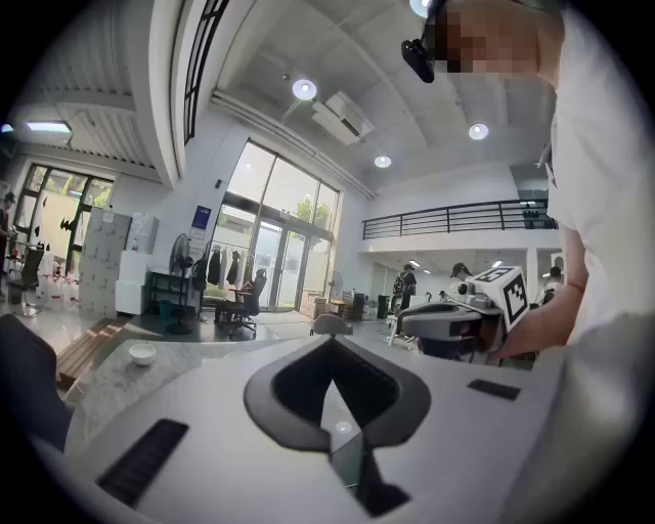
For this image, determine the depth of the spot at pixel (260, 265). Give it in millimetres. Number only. 3728
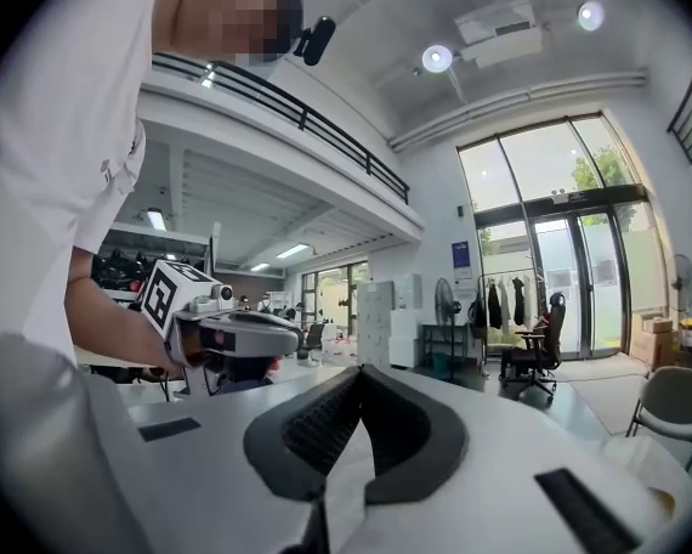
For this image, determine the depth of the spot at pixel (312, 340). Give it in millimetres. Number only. 3872
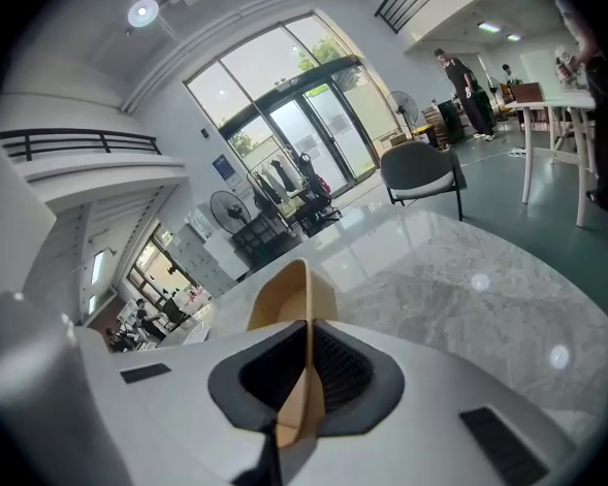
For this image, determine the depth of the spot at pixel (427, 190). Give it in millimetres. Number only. 741
